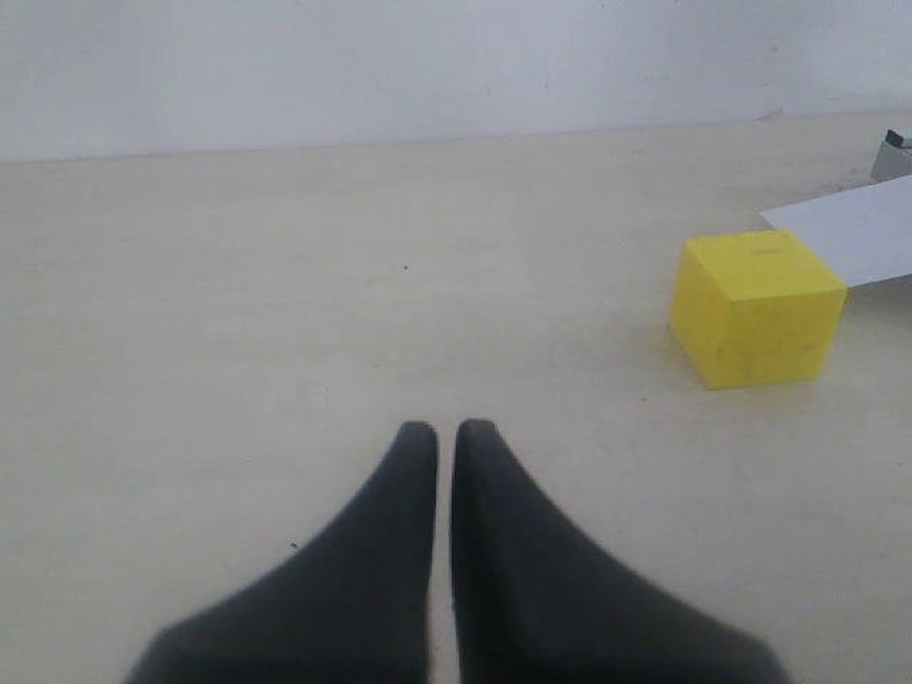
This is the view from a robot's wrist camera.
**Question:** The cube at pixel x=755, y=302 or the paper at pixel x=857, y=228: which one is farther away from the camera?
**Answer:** The paper, by depth.

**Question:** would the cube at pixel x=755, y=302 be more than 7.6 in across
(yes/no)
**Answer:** no

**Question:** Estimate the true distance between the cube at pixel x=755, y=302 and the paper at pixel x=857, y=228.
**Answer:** Estimated: 18.4 cm.

